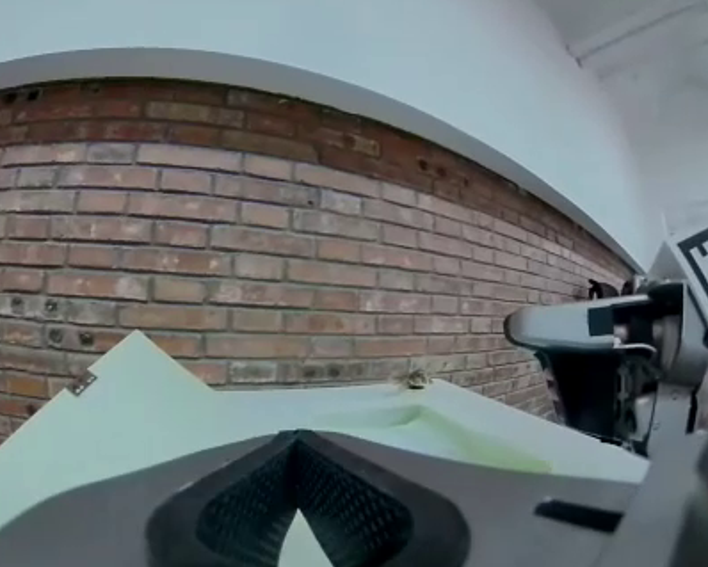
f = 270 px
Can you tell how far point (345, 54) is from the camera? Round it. around 51 centimetres
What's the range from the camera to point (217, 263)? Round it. around 51 centimetres
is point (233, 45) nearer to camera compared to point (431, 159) yes
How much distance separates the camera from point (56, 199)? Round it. around 33 centimetres
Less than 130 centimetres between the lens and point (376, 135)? yes
